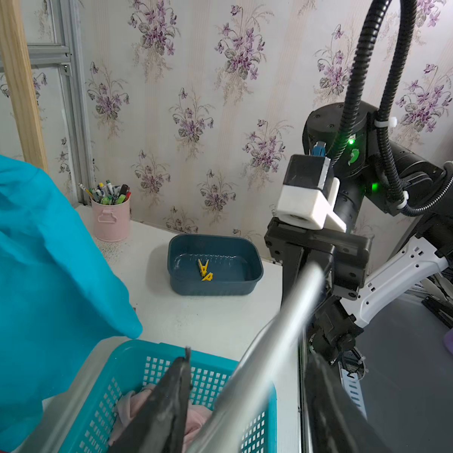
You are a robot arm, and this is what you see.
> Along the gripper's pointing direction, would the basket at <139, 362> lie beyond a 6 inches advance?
yes
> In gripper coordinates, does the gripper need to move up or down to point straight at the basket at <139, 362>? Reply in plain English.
In the tool frame, the vertical direction toward the basket at <139, 362> is down.
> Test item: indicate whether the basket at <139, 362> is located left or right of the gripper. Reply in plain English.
With respect to the fingers, the basket at <139, 362> is located on the left.
